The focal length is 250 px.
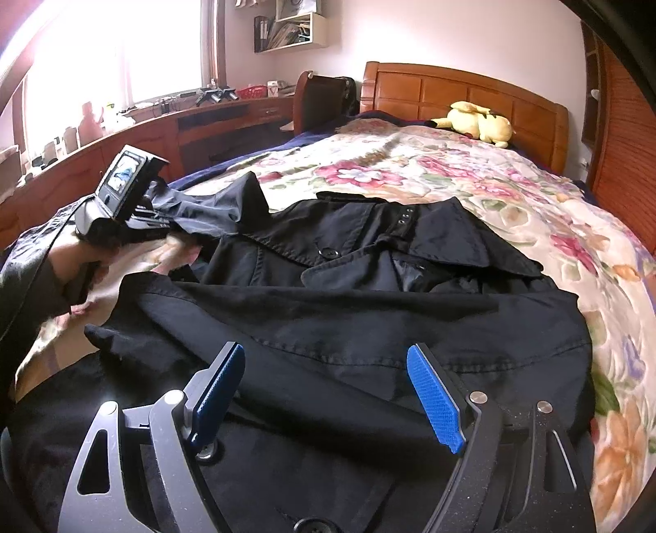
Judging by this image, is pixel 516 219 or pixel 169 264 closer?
pixel 169 264

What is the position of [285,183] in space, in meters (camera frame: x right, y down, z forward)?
(-0.068, -0.153, 0.411)

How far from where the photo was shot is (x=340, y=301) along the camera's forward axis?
0.541 ft

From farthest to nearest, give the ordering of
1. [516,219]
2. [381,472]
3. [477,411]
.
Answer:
[516,219] → [381,472] → [477,411]

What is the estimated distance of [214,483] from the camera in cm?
8.6

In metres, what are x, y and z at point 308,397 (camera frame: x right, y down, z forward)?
(-0.009, 0.059, 0.115)

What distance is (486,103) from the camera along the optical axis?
1.048m

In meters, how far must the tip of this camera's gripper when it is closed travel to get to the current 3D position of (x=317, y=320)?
0.032

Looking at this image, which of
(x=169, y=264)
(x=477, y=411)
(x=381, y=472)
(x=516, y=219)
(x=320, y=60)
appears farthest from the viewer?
(x=320, y=60)

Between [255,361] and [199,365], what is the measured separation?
1.46 inches

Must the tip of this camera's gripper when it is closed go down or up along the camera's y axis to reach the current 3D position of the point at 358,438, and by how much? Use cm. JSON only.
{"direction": "down", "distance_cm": 3.9}

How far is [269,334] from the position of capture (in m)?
0.150

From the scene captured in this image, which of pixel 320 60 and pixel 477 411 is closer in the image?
pixel 477 411

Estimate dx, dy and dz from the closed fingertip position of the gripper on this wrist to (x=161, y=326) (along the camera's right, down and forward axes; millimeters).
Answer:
(-104, -5, 8)

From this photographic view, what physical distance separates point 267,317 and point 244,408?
59mm

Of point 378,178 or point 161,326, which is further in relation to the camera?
point 378,178

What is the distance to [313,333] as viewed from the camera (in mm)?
152

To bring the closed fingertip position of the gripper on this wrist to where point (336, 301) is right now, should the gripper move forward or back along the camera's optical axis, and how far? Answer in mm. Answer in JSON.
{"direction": "forward", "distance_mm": 35}

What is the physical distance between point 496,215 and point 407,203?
14.6 centimetres

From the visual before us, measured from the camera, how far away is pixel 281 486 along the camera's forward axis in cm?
9.0

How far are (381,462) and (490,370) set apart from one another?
90 millimetres

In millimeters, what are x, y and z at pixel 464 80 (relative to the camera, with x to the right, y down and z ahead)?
(819, -1160, 1056)

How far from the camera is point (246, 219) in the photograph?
0.796ft

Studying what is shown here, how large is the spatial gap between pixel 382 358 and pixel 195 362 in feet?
0.357

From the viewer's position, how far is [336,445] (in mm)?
105

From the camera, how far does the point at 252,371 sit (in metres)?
0.123

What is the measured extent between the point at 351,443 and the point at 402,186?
0.389 metres
